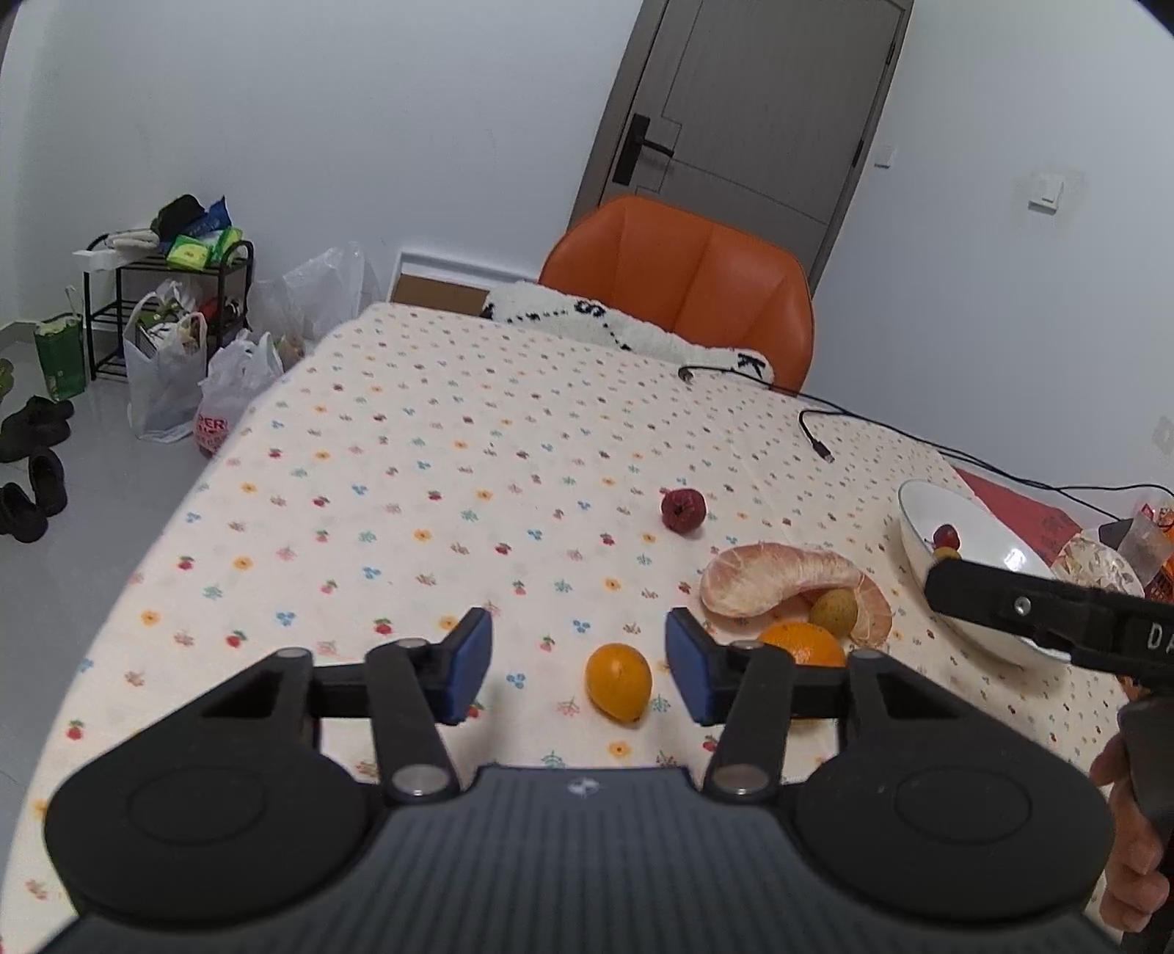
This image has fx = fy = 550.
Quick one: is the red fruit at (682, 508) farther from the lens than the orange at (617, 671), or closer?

Farther.

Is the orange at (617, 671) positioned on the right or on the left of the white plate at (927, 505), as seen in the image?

Left.

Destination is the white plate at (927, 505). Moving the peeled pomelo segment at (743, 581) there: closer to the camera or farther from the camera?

Farther.

